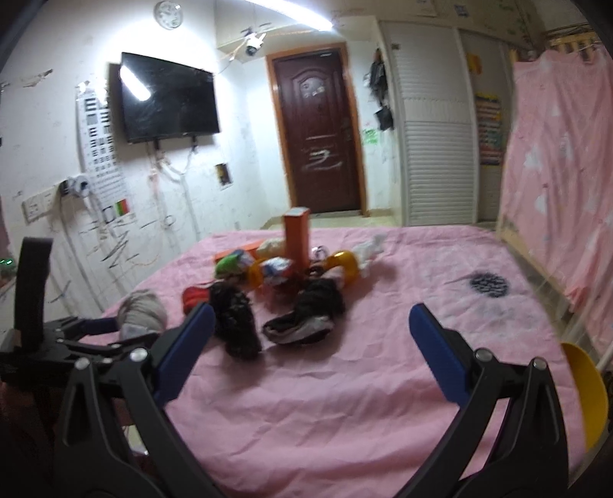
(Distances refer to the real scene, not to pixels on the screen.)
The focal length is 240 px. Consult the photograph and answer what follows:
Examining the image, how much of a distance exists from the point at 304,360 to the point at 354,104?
102.34 inches

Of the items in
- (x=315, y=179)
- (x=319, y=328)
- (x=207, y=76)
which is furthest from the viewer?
(x=315, y=179)

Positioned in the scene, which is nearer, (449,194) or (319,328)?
(319,328)

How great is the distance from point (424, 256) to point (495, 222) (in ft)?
7.655

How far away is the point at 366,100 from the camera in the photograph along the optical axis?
2148 millimetres

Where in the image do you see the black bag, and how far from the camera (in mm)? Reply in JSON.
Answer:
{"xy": [234, 322], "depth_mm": 177}

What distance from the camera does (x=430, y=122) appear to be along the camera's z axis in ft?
5.342

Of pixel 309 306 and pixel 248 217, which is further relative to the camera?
pixel 248 217

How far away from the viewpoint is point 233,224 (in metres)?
2.047

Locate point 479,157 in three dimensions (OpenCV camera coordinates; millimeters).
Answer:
(1565, -782, 1673)

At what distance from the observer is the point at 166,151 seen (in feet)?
3.928

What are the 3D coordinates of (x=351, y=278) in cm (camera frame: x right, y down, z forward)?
(4.6, 4.3, 26.7)

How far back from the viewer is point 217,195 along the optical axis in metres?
1.810

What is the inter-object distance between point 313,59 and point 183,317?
2895 mm

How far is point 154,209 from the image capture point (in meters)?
1.122

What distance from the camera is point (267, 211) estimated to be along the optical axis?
9.372 feet

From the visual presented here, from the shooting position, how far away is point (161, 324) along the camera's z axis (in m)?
0.200

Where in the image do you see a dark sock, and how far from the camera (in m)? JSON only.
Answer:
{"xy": [303, 326], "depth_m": 0.191}

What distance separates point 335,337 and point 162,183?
1.412 metres
